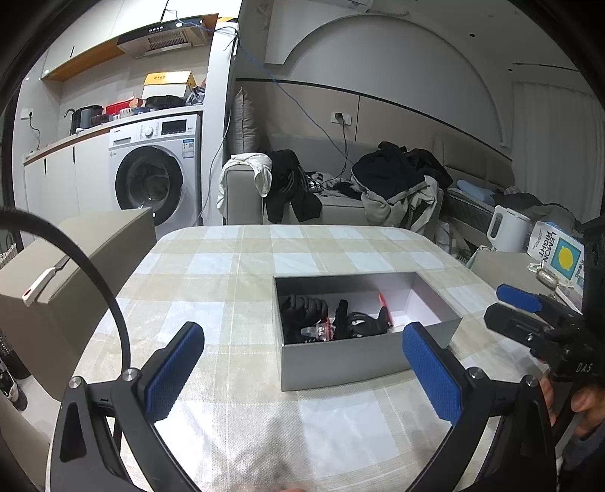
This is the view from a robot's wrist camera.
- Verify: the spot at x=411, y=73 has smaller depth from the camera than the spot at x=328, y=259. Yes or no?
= No
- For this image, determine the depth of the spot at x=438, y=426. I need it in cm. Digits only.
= 14.3
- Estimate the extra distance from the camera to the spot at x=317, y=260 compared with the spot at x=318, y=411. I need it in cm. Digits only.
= 25.0
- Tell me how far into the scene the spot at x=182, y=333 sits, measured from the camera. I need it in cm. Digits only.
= 9.0
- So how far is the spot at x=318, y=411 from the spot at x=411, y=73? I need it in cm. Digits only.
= 251.6
